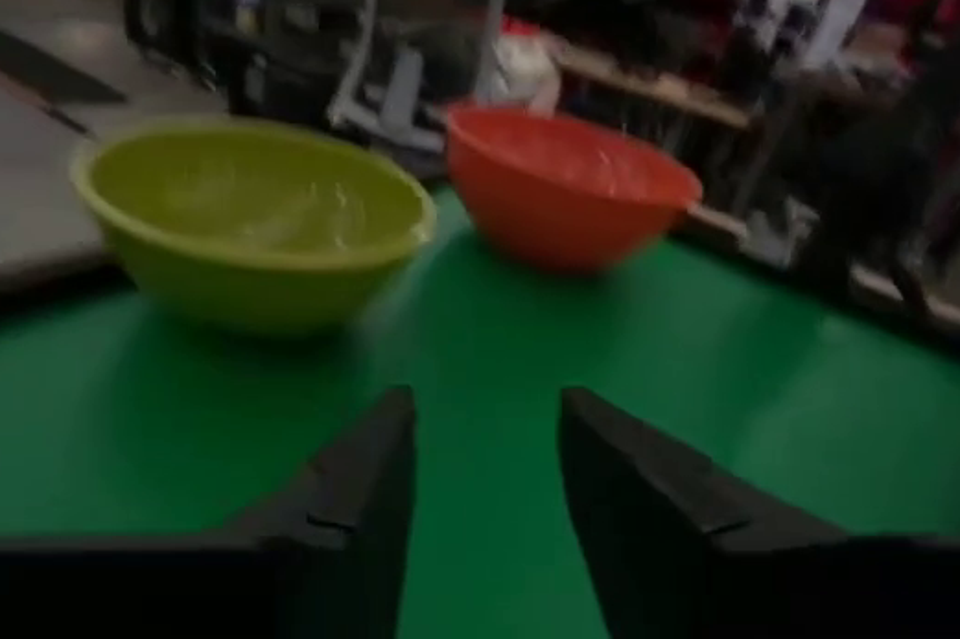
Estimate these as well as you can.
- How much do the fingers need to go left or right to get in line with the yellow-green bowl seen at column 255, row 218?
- Left by 13.3 centimetres
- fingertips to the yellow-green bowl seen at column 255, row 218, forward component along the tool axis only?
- 29.3 centimetres
